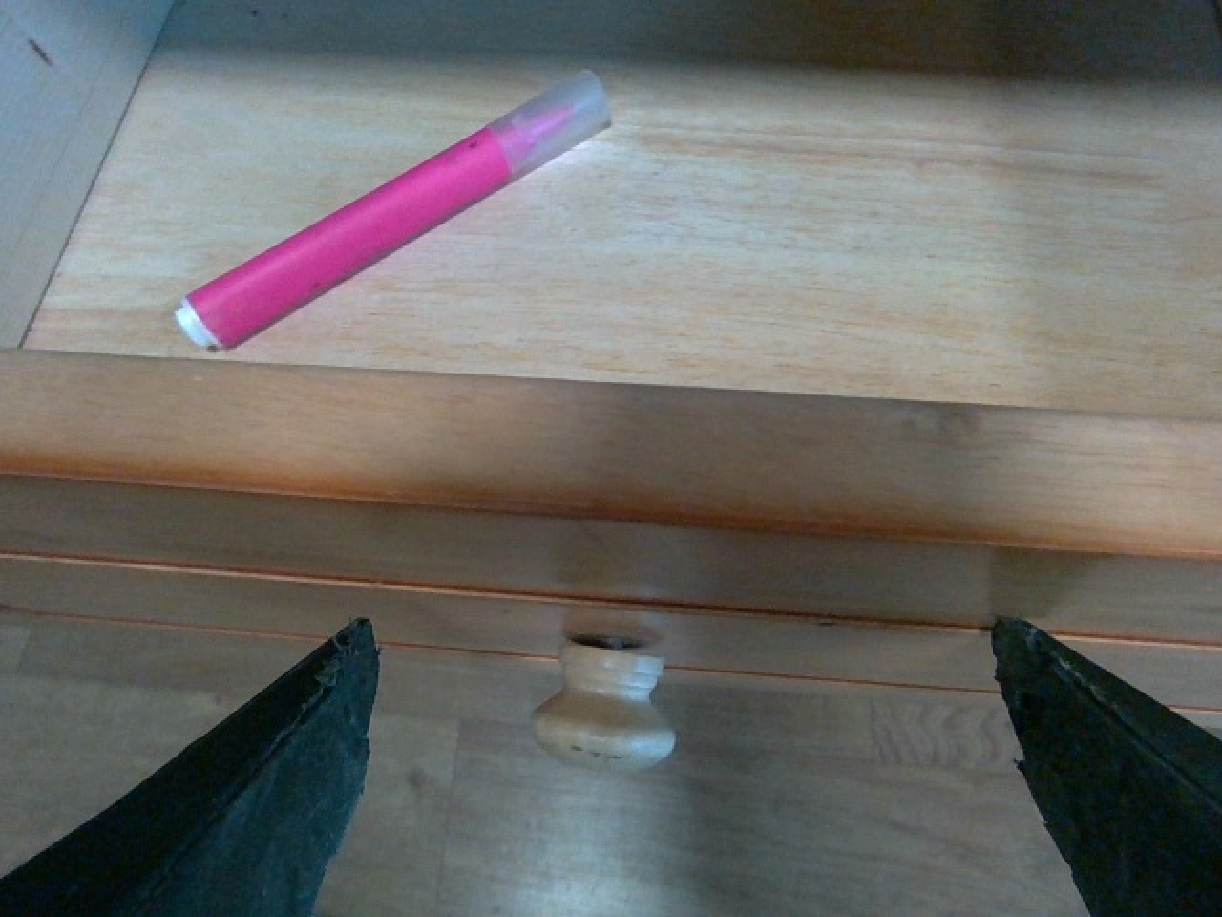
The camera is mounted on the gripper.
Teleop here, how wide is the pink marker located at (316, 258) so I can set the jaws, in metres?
0.015 m
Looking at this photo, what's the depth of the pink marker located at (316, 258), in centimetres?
19.1 cm
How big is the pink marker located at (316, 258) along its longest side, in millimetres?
126 mm
